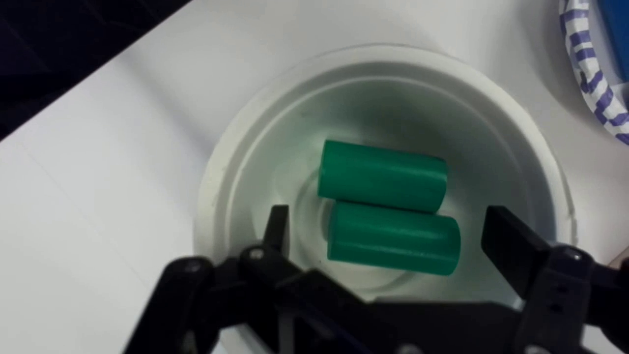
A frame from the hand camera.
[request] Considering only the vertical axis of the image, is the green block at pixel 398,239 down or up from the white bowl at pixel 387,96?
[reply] Down
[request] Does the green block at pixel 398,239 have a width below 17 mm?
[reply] Nope
